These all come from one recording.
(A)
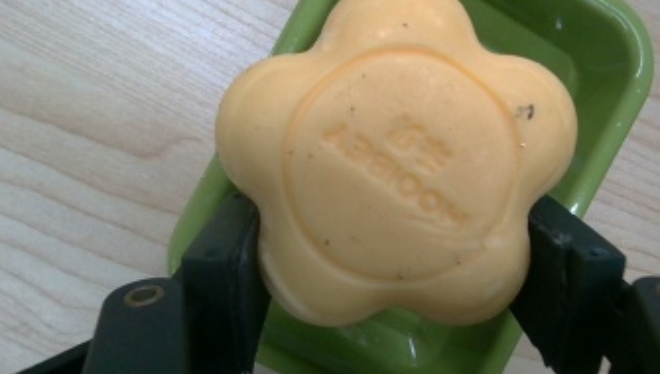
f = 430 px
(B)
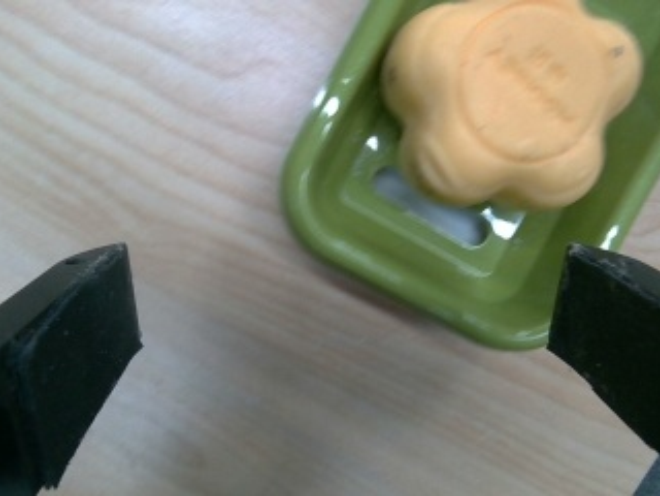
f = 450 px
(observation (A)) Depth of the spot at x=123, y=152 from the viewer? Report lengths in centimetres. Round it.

That's 14 centimeters.

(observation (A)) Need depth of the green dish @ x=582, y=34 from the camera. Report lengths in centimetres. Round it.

The green dish @ x=582, y=34 sits about 12 centimeters away.

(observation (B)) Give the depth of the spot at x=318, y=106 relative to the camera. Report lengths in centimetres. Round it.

Approximately 12 centimeters.

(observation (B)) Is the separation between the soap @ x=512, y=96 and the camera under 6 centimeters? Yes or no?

No

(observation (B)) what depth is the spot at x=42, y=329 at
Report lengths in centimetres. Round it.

Estimated at 6 centimeters.

